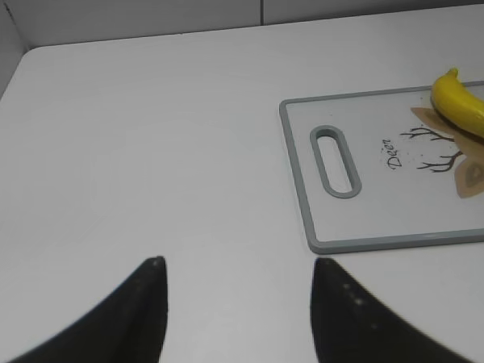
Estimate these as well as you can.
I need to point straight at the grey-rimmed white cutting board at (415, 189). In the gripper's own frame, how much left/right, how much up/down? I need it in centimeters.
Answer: right by 18.6; down by 8.0
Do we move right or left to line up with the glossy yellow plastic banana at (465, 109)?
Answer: right
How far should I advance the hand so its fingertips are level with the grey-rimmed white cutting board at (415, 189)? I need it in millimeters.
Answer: 283
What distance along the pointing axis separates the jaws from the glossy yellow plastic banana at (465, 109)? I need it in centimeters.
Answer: 34.2
